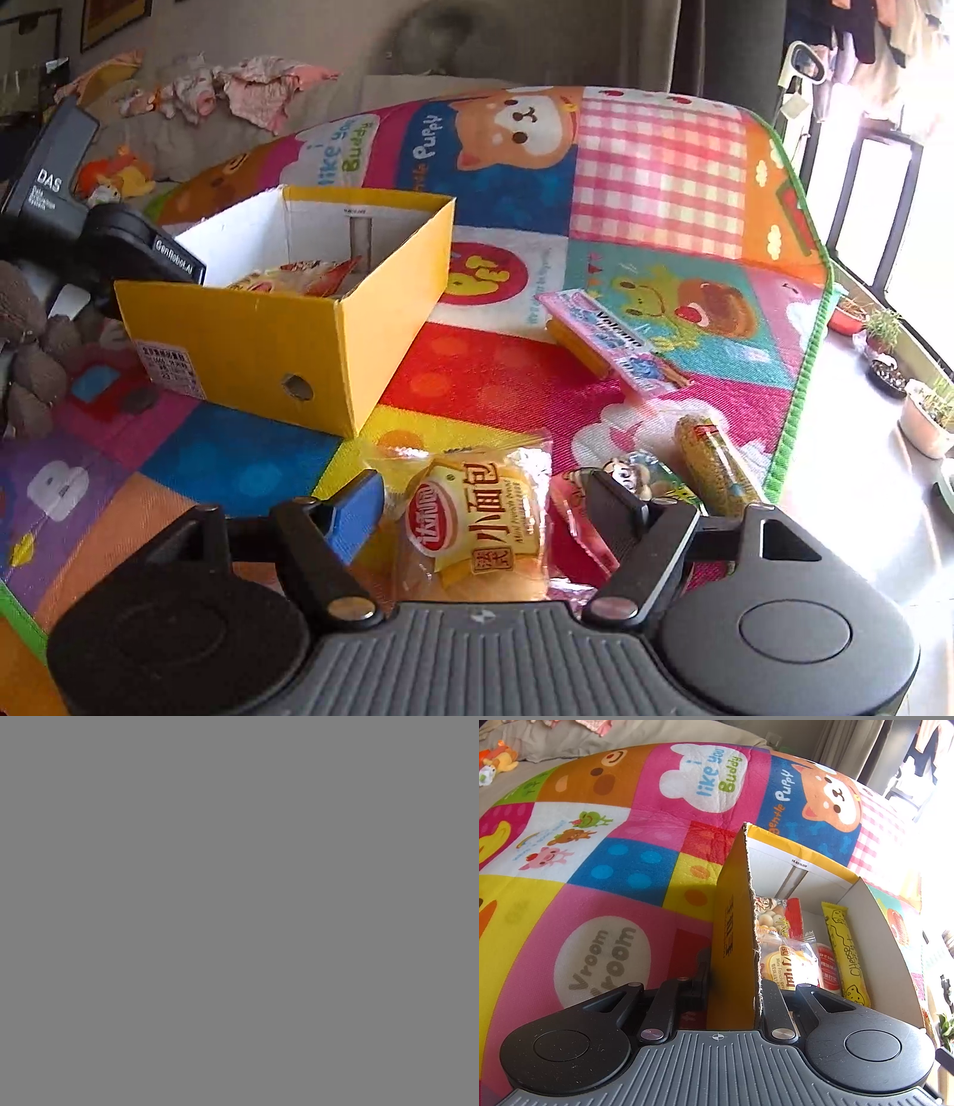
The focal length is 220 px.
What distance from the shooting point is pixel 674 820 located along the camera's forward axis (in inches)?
12.24

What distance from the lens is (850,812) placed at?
32.7 cm

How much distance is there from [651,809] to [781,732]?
39.68 inches

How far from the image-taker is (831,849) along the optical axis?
0.35 m

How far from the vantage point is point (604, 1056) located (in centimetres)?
4.6

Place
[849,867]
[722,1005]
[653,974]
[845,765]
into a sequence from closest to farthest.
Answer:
[722,1005], [653,974], [849,867], [845,765]

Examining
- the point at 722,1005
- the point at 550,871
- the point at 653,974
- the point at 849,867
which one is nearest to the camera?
the point at 722,1005

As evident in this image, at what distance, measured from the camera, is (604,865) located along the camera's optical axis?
0.20 m

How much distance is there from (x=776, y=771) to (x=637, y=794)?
0.757 feet

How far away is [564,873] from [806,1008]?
0.764ft

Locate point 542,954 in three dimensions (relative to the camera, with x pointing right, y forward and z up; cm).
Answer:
(-13.0, 12.4, -2.8)

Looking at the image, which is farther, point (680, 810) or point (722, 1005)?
point (680, 810)

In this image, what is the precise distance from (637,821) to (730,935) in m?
0.25

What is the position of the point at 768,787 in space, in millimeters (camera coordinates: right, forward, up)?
(80, 307, 208)

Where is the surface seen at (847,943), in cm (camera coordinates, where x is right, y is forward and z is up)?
(13.9, 20.8, -2.9)

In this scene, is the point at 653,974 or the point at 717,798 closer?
the point at 653,974

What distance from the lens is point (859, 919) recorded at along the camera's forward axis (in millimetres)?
211

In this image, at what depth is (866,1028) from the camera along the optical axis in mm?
53

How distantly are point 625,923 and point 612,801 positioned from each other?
239 mm

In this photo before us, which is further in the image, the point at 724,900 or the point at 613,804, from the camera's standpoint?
the point at 613,804

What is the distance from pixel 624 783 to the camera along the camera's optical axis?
0.919 ft

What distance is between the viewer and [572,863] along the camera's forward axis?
0.20m
